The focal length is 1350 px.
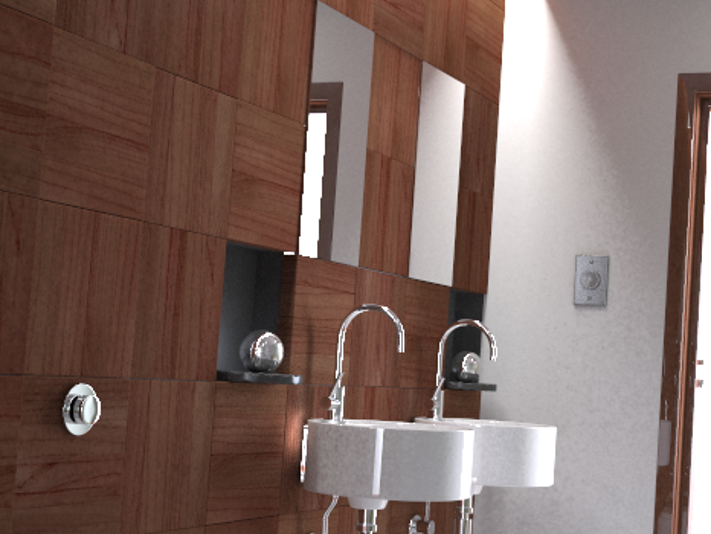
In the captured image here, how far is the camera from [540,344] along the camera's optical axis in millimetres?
1731

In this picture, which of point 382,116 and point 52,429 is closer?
point 382,116

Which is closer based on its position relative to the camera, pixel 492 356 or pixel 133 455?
pixel 492 356

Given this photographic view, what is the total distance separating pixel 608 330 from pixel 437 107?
0.39 metres

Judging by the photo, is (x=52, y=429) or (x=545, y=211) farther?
(x=52, y=429)

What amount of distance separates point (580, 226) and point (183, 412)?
25.3 inches

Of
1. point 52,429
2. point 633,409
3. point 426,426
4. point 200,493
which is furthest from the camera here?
point 52,429

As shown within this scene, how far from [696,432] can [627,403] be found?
0.09 m

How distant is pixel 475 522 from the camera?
68.8 inches

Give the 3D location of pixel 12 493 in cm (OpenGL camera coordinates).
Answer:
(-51, -34, -209)

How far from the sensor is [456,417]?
1.77 metres

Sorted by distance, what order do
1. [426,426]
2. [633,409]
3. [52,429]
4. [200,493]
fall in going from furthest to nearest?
[52,429], [200,493], [426,426], [633,409]

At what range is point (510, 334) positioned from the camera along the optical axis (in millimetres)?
1751

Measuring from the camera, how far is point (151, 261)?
6.63 feet

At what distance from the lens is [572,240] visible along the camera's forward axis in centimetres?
172

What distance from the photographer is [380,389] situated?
1.83 m

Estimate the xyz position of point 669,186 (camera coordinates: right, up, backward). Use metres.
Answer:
(0.39, 0.10, -1.67)

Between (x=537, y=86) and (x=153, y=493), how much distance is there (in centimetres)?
80

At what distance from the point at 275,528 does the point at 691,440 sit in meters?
0.60

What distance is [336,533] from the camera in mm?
1839

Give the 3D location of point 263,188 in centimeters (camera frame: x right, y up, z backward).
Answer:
(-13, 11, -194)

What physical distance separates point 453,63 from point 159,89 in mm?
474

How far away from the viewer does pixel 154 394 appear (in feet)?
6.54
